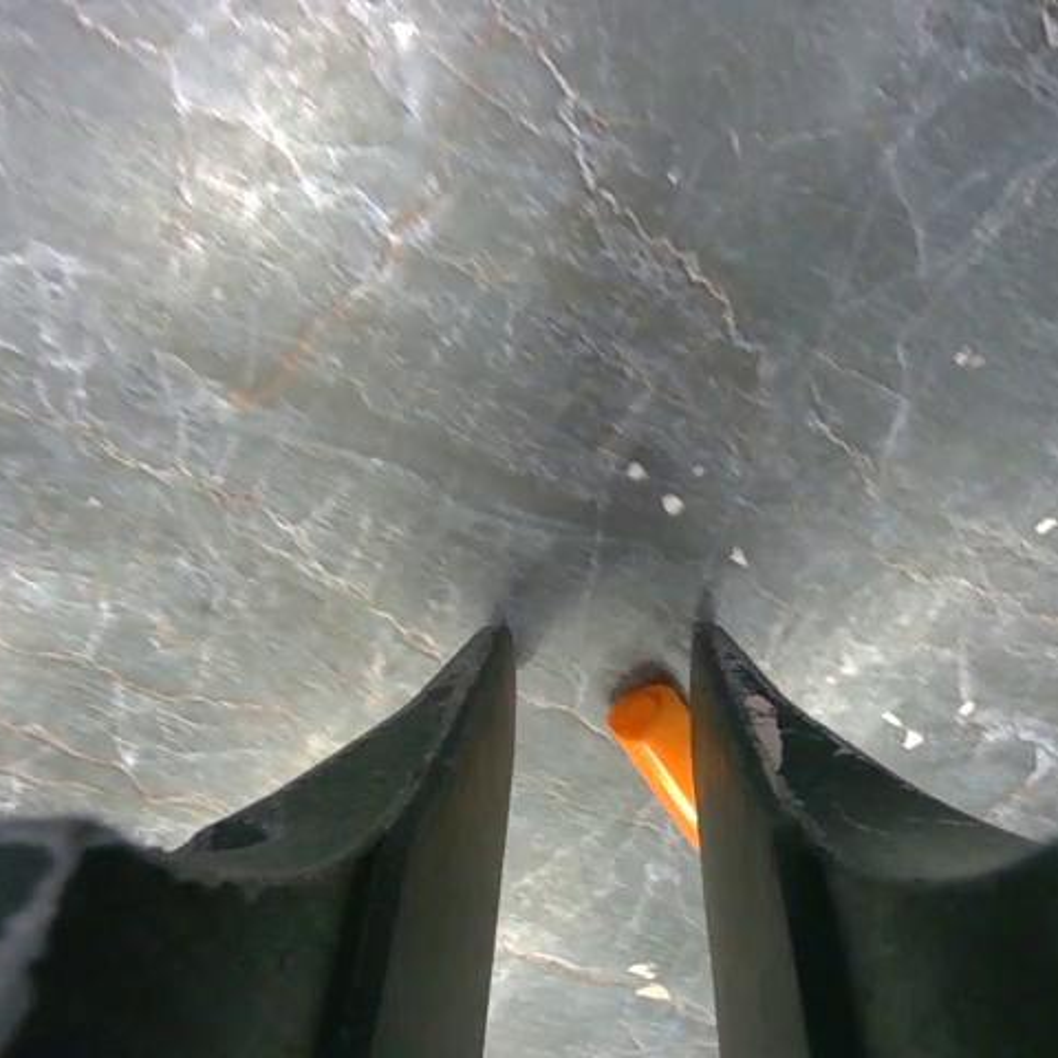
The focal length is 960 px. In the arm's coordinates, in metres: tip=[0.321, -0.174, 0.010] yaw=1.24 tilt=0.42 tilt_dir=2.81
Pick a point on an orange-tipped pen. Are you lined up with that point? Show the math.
Orange-tipped pen: at (653, 710)
Going straight down, the gripper lands at: (600, 645)
Offset right in the picture ≈ 0.008 m
Offset up in the picture ≈ -0.012 m
Picture right, in the arm's axes = (cos(yaw), sin(yaw)) = (cos(1.24), sin(1.24)) = (0.325, 0.946)
Picture up, in the arm's axes = (-sin(yaw), cos(yaw)) = (-0.946, 0.325)
Move = offset right * picture right + offset up * picture up = 0.008 * (0.325, 0.946) + (-0.012) * (-0.946, 0.325) = (0.014, 0.004) m
Target = tip + move = (0.321, -0.174) + (0.014, 0.004) = (0.335, -0.170) m
Distance to move = sqrt(0.014^2 + 0.004^2) = 0.015 m
Lined up (within 0.02 m)? 0.015 < 0.02, so yes
